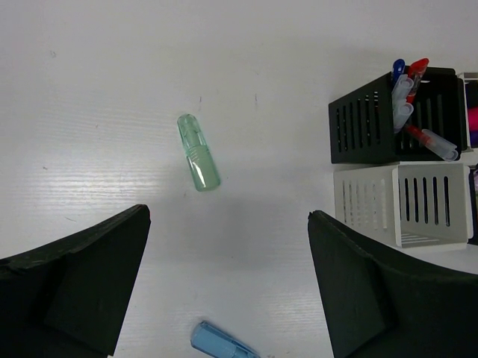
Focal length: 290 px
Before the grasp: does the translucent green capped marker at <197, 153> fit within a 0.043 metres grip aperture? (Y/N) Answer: Y.
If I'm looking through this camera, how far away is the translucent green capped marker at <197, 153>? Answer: 0.311 metres.
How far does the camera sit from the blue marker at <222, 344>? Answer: 0.312 metres.
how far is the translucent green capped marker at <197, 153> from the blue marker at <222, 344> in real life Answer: 0.207 metres.
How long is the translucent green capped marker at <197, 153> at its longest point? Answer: 0.087 metres.
